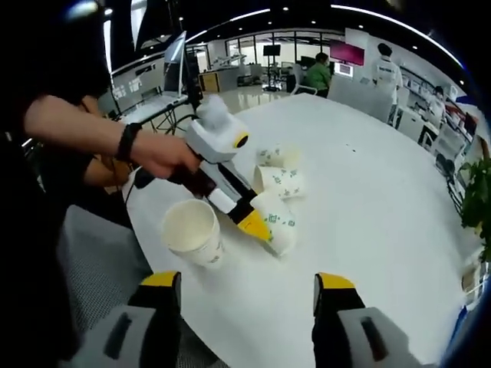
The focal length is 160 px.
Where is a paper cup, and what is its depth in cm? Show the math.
Pixel: (273, 210)
Endpoints: (264, 192), (288, 250)
Size in the image = √((288 − 264)² + (250 − 192)²) = 63 px
Actual size ≈ 9.2 cm
Depth = focal length × actual size ÷ size in the image = 160 × 9.2 ÷ 63 = 23.4 cm
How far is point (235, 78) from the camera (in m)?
3.928
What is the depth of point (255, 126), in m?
0.556
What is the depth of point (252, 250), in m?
0.256
